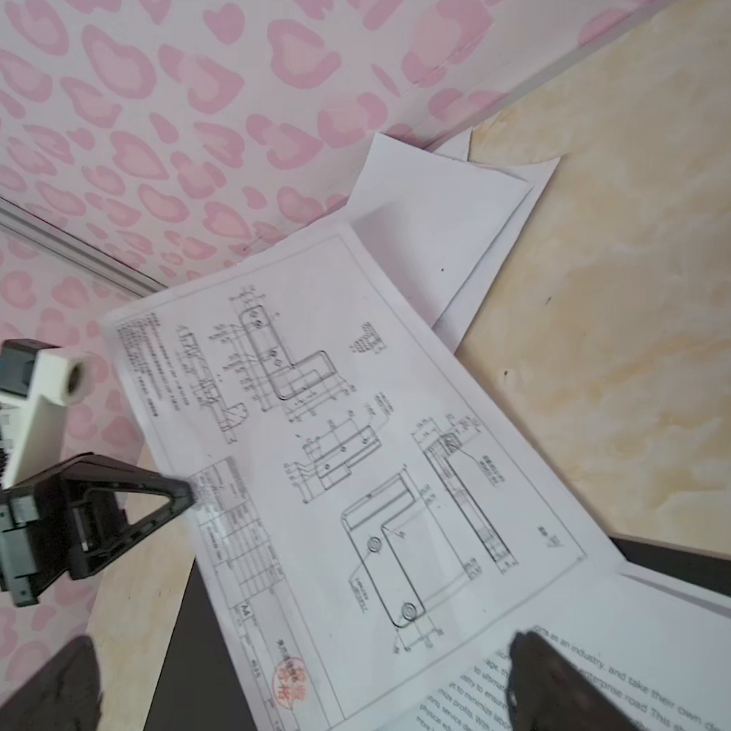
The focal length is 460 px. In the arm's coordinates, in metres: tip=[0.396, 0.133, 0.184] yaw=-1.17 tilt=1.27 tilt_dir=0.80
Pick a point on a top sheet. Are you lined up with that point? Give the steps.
Top sheet: at (390, 530)
Where the gripper would land if lowered straight down: (632, 695)
Error right in the image ~ -0.092 m
Error up in the image ~ 0.085 m
Image right, in the arm's axes = (cos(yaw), sin(yaw)) = (cos(-1.17), sin(-1.17)) = (0.390, -0.921)
Image up, in the arm's axes = (-sin(yaw), cos(yaw)) = (0.921, 0.390)
Move = error right * image right + error up * image up = -0.092 * (0.390, -0.921) + 0.085 * (0.921, 0.390) = (0.042, 0.118) m
Goal = tip + move = (0.396, 0.133) + (0.042, 0.118) = (0.438, 0.251) m
Distance to move = sqrt(0.042**2 + 0.118**2) = 0.125 m
Lined up (within 0.02 m)? 0.125 >= 0.02, so no
